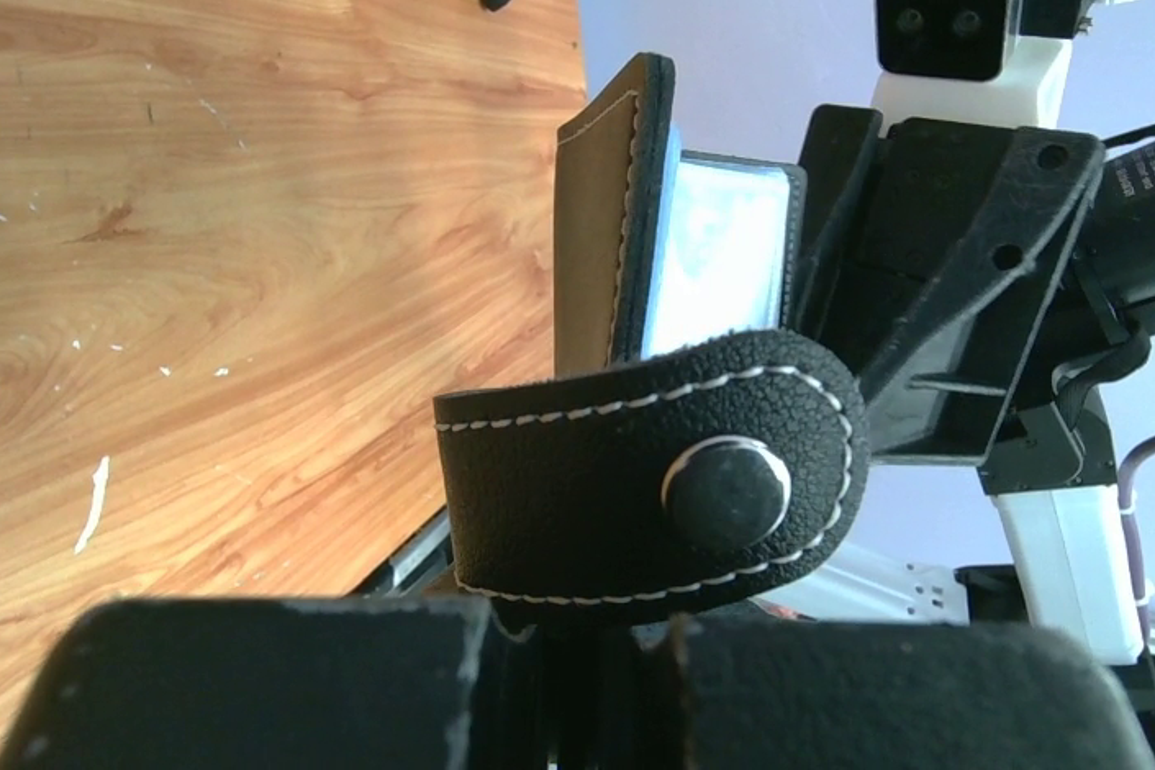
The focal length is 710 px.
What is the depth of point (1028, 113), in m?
0.219
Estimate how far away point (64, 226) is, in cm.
23.7
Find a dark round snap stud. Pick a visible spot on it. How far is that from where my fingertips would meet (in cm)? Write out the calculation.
Where the fingertips would meet: at (584, 467), depth: about 14.9 cm
Dark round snap stud: at (724, 490), depth: about 8.1 cm
Ahead = object depth - fingertip depth = 8.1 - 14.9 = -6.8 cm
Right of the fingertips: about 1.7 cm
Down from the fingertips: about -0.5 cm
Total distance = sqrt(ahead^2 + right^2 + down^2) = sqrt((-6.8)^2 + 1.7^2 + (-0.5)^2) = 7.0 cm
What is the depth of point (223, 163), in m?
0.297
